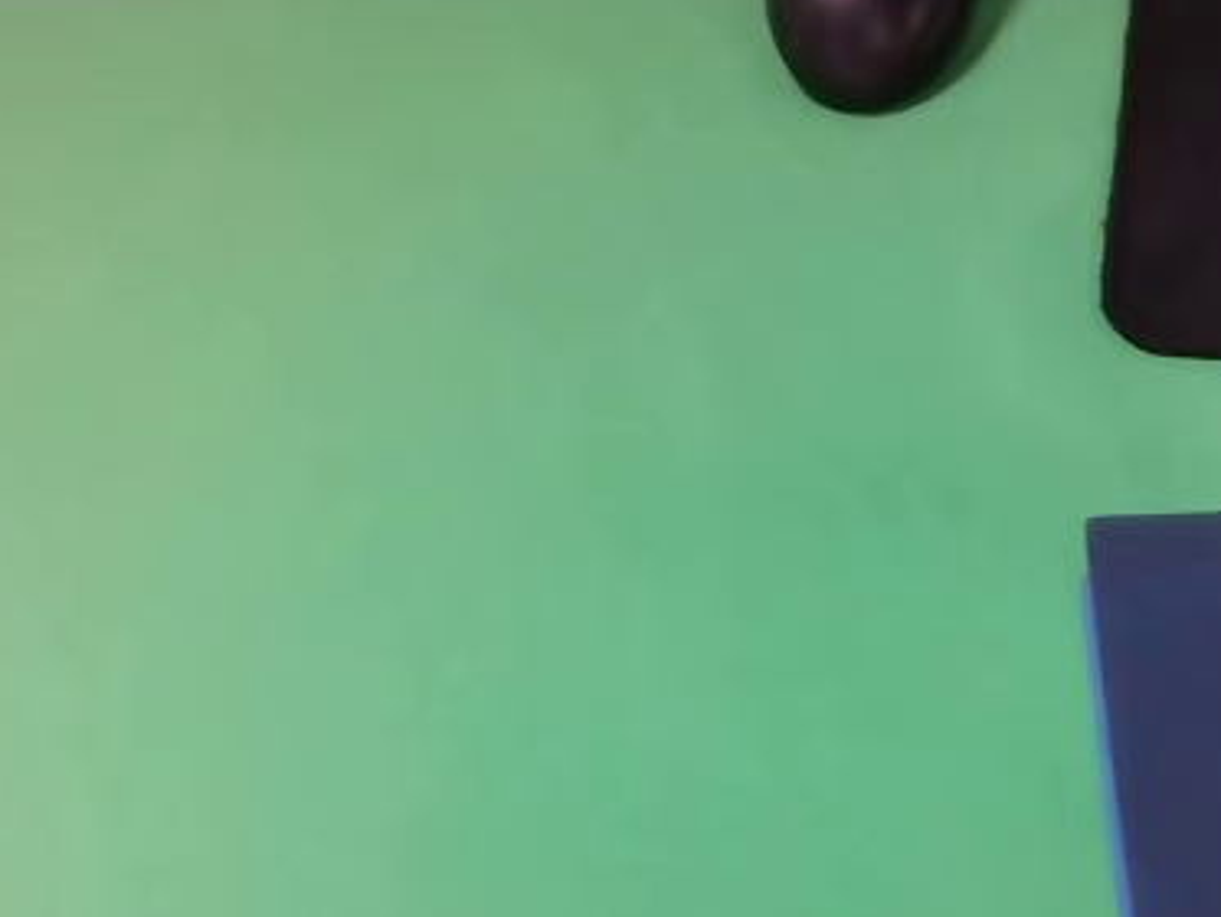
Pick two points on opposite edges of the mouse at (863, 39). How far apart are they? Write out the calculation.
Physical size ~ 4.9 cm
Edge pixels: (774, 39), (964, 39)
Size in pixels = 964 - 774 = 190 px
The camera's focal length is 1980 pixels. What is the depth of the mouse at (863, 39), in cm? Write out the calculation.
Depth = focal length * physical size / size in pixels = 1980 * 4.9 / 190 = 51.1 cm
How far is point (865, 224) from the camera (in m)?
0.494
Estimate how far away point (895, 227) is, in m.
0.492
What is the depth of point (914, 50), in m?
0.504
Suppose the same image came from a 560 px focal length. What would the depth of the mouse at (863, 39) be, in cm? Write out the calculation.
Depth = focal length * physical size / size in pixels = 560 * 4.9 / 190 = 14.4 cm
